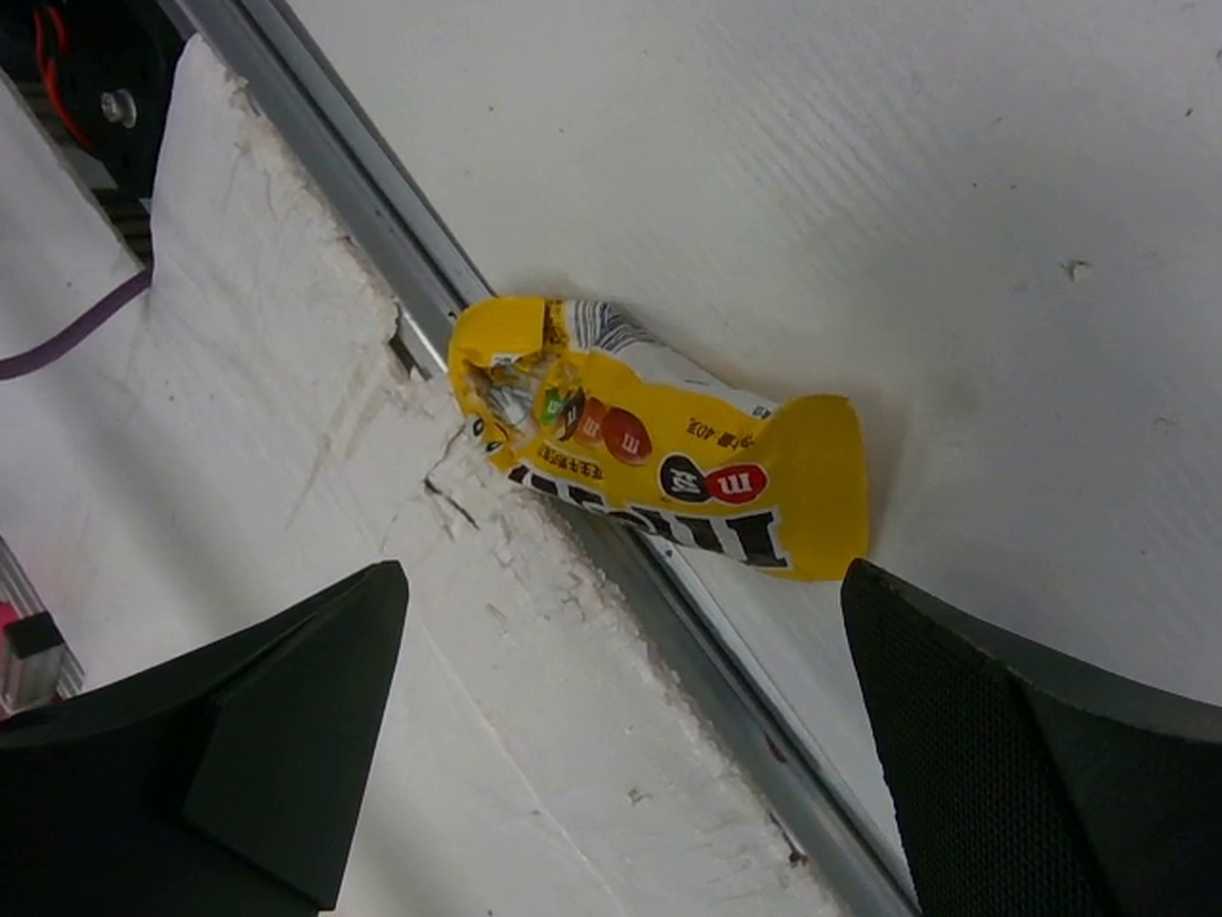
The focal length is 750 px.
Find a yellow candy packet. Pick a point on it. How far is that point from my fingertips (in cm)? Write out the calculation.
Where the fingertips would meet: at (619, 560), depth ~ 14.9 cm
Yellow candy packet: at (650, 461), depth ~ 15.8 cm
Forward = object depth - fingertip depth = 15.8 - 14.9 = 0.9 cm
Right of the fingertips ~ 0.6 cm
Down from the fingertips ~ -2.0 cm
Straight-line distance = sqrt(forward**2 + right**2 + down**2) = sqrt(0.9**2 + 0.6**2 + (-2.0)**2) = 2.3 cm
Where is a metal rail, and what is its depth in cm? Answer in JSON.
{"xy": [726, 684], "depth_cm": 21.0}
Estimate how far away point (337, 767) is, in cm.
11.4
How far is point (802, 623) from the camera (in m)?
0.19
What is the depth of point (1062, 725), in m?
0.07
